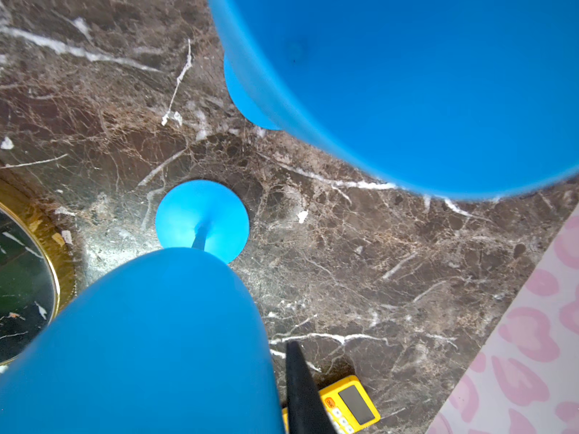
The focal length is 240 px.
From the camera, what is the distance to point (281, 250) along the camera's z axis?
0.222 metres

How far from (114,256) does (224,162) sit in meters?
0.117

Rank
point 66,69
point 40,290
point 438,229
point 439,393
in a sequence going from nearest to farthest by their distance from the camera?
1. point 66,69
2. point 40,290
3. point 438,229
4. point 439,393

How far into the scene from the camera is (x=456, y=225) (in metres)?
0.257

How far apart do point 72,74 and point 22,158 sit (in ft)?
0.217

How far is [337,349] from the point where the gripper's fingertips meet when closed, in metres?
0.214

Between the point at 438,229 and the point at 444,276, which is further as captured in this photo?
the point at 444,276

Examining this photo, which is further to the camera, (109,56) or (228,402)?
(109,56)

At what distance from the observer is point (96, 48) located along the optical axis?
0.478 ft

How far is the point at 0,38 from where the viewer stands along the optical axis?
0.133 m

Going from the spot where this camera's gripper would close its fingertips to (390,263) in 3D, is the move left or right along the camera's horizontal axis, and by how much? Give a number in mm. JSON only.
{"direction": "right", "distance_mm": 110}

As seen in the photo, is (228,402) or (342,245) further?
(342,245)

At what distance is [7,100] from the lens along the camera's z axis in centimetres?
14.3

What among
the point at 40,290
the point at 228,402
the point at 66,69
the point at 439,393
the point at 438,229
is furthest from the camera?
the point at 439,393

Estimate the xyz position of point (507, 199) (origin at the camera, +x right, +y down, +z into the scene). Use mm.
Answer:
(217, -17, 261)

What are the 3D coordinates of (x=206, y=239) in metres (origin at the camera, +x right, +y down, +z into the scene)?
(-0.069, 0.017, 0.196)

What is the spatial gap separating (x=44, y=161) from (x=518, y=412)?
593 mm

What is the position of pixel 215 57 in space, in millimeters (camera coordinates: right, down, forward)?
(-51, -102, 163)

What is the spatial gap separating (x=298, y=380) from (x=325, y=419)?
0.013 metres

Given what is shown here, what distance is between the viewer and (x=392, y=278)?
262 millimetres

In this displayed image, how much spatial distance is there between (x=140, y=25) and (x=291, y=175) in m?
0.137

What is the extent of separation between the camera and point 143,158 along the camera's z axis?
0.172 metres

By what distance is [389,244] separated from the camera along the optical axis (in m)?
0.247

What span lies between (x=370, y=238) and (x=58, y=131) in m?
0.261

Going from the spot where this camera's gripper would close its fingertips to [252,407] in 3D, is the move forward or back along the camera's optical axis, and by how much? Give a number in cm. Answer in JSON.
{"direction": "back", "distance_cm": 4.2}

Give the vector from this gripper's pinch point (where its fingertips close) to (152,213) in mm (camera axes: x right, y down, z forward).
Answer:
(-101, -53, 92)

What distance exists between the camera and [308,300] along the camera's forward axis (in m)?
0.247
